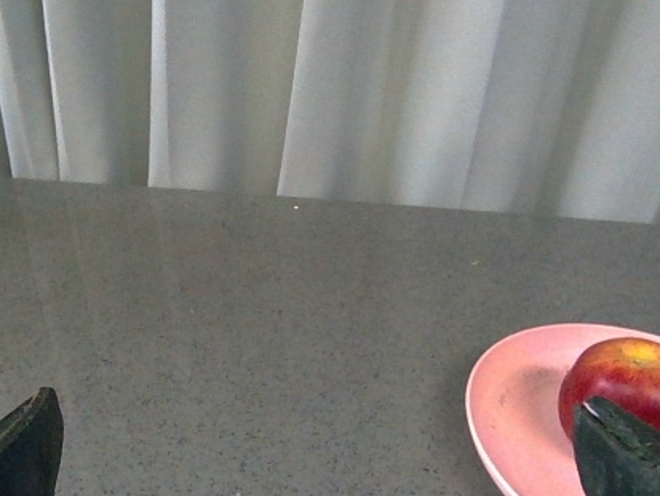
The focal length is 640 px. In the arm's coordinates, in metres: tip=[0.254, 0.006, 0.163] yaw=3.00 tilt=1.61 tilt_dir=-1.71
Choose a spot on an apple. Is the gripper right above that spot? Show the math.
Apple: at (643, 375)
Spot straight below the gripper: below the picture
Offset right in the picture ~ 0.221 m
Offset up in the picture ~ 0.218 m
Picture right, in the arm's axes = (cos(yaw), sin(yaw)) = (cos(3.00), sin(3.00)) = (-0.990, 0.141)
Picture up, in the arm's axes = (-sin(yaw), cos(yaw)) = (-0.141, -0.990)
Move = offset right * picture right + offset up * picture up = 0.221 * (-0.990, 0.141) + 0.218 * (-0.141, -0.990) = (-0.250, -0.185) m
Target = tip + move = (0.254, 0.006) + (-0.250, -0.185) = (0.004, -0.179) m
Distance to move = sqrt((-0.250)**2 + (-0.185)**2) = 0.311 m
Lined up (within 0.02 m)? 0.311 >= 0.02, so no
